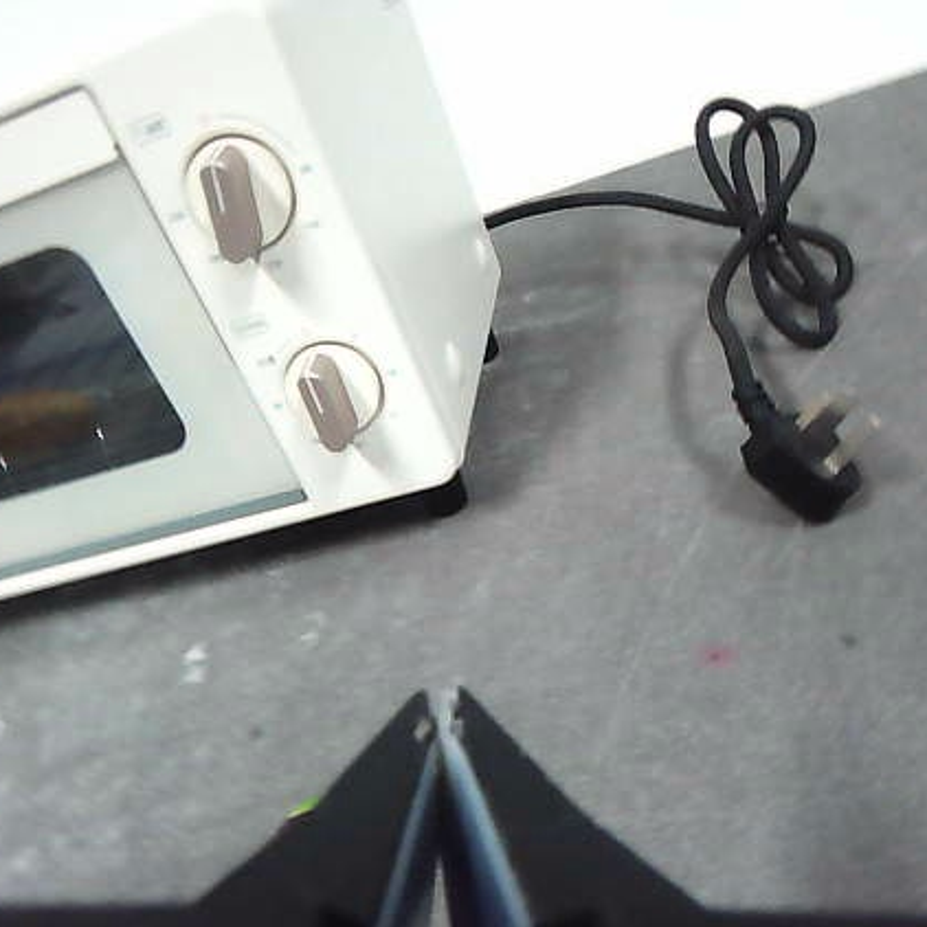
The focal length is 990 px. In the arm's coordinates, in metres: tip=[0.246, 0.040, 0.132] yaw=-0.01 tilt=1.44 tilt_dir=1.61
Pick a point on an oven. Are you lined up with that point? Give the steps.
Oven: at (97, 330)
Where the gripper would land if it went straight down: below the picture
Error right in the picture ≈ -0.126 m
Error up in the picture ≈ 0.244 m
Picture right, in the arm's axes = (cos(yaw), sin(yaw)) = (cos(-0.01), sin(-0.01)) = (1.000, -0.010)
Picture up, in the arm's axes = (-sin(yaw), cos(yaw)) = (0.010, 1.000)
Move = error right × picture right + error up × picture up = -0.126 × (1.000, -0.010) + 0.244 × (0.010, 1.000) = (-0.124, 0.245) m
Goal = tip + move = (0.246, 0.040) + (-0.124, 0.245) = (0.122, 0.285) m
Distance to move = √((-0.124)² + 0.245²) = 0.275 m
Lined up (within 0.02 m)? 0.275 ≥ 0.02, so no
